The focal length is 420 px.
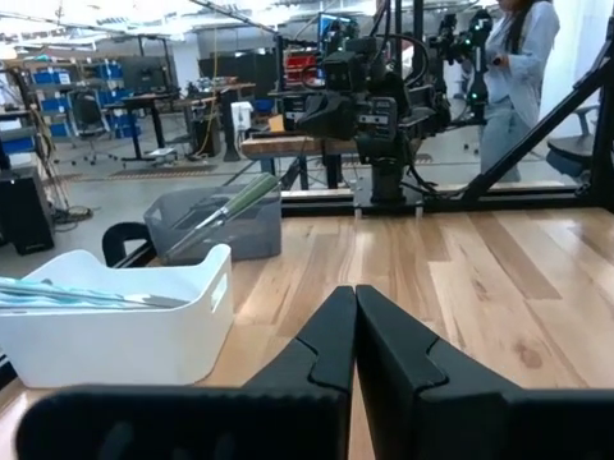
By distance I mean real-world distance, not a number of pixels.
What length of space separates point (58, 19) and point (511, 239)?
15.919ft

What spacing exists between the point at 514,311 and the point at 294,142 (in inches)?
57.37

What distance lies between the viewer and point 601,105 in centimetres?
62.8

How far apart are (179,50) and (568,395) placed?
4.990 m

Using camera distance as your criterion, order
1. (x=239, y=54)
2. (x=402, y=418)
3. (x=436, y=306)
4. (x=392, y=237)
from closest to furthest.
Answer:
(x=402, y=418)
(x=436, y=306)
(x=392, y=237)
(x=239, y=54)

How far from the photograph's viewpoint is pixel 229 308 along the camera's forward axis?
44.3 cm

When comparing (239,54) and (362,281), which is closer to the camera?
(362,281)

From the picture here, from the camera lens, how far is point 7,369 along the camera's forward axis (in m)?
0.386

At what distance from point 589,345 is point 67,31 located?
5.265m

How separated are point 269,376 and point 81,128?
5380 mm

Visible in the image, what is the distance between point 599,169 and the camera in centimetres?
65.7

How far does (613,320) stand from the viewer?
38.9cm

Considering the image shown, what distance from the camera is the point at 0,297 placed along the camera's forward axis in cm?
35.7

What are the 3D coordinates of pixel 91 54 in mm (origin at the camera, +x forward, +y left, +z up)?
(4442, 2273, 1858)

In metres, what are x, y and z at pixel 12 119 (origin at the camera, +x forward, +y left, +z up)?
(3.514, 2.455, 0.922)

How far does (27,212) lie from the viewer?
10.624ft

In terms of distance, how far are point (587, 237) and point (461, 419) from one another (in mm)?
652

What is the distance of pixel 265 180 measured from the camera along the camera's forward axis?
2.163 feet

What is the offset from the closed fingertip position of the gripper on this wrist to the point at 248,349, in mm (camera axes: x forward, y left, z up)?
(295, 70, -96)

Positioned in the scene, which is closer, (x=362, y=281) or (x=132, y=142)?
(x=362, y=281)

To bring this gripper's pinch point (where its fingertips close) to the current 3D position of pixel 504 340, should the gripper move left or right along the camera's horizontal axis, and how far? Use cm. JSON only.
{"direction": "right", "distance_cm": 17.1}

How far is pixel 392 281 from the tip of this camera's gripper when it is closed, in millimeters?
410

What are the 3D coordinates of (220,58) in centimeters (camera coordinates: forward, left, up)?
(423.8, 87.0, 174.3)

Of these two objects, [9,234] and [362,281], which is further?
[9,234]

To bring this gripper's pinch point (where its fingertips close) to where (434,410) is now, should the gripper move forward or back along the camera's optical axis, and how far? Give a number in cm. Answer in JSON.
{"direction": "back", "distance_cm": 5.6}

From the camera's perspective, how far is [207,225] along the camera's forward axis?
614 millimetres

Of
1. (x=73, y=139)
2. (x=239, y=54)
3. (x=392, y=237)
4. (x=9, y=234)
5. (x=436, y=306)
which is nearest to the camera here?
(x=436, y=306)
